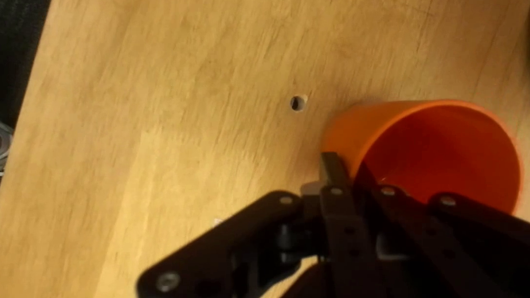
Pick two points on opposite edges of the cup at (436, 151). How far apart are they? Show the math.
Actual size ≈ 10.1 cm
Edges: (322, 137), (521, 162)
Size in pixels = sqrt((521 - 322)^2 + (162 - 137)^2) = 201 px
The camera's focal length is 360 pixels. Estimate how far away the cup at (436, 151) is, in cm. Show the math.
Distance = focal length * actual size / size in pixels = 360 * 10.1 / 201 = 18.1 cm
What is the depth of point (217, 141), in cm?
22.0
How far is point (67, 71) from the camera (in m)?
0.20
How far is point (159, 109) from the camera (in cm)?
21.3
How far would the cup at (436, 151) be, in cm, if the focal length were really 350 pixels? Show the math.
Distance = focal length * actual size / size in pixels = 350 * 10.1 / 201 = 17.6 cm
